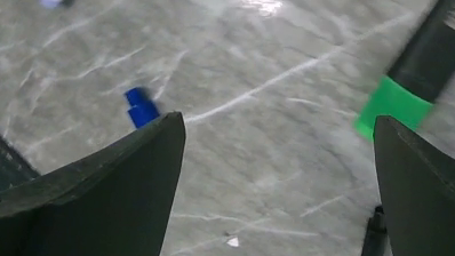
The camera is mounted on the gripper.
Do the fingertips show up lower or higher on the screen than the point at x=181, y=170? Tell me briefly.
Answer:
The fingertips are higher in the picture.
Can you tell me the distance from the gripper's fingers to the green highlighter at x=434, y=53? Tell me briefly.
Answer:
Estimated at 9.3cm.
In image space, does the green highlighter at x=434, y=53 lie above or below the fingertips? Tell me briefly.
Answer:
The green highlighter at x=434, y=53 appears above the fingertips in the photo.
